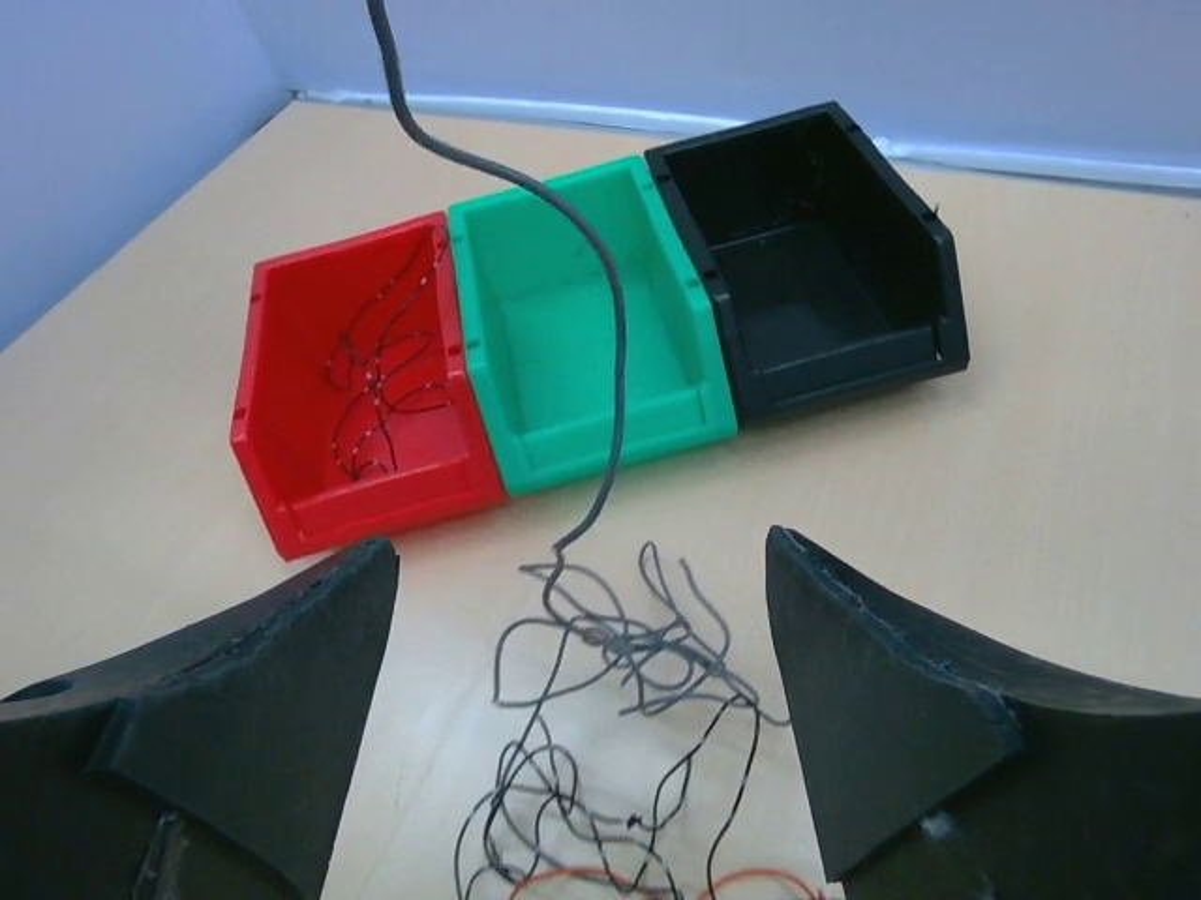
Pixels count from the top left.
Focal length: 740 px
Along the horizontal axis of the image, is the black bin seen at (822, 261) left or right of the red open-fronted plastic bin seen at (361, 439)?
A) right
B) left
A)
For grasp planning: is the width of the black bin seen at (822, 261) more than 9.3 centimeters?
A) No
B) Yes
B)
